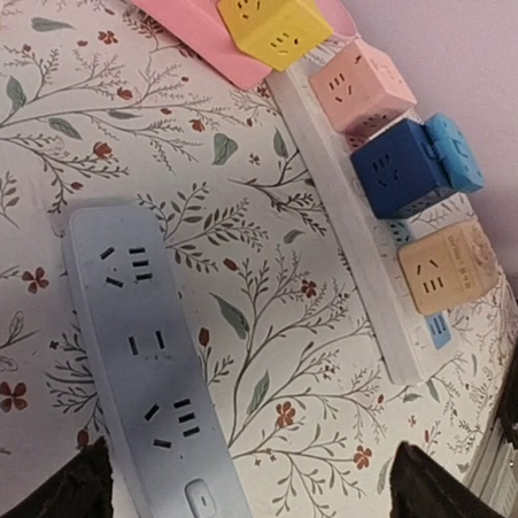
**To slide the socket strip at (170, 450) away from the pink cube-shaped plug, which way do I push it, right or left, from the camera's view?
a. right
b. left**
b

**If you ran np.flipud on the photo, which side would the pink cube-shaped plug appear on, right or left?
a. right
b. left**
a

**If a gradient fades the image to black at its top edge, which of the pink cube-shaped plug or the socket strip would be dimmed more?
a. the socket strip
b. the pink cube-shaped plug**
b

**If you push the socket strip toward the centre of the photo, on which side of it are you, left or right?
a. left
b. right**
a

